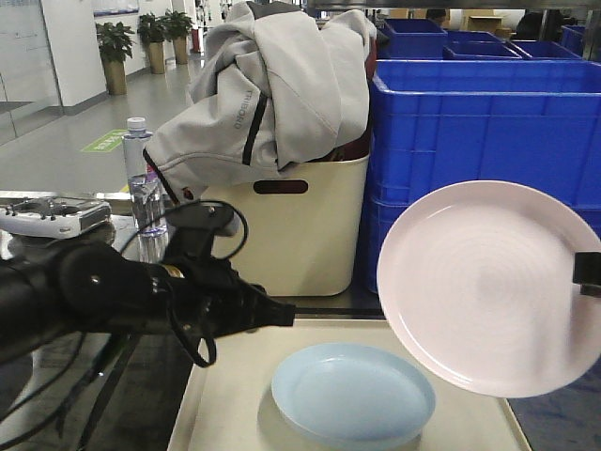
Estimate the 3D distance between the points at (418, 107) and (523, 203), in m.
0.24
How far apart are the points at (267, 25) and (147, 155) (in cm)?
21.5
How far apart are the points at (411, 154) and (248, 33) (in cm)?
26.7
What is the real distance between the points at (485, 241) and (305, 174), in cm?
28.7
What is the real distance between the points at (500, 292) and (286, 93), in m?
0.30
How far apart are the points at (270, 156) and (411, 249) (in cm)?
20.5
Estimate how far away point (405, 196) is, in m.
0.66
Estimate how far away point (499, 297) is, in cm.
39.1
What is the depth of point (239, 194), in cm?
64.8
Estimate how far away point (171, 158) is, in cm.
54.0
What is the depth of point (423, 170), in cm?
64.9
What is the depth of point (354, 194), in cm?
66.2
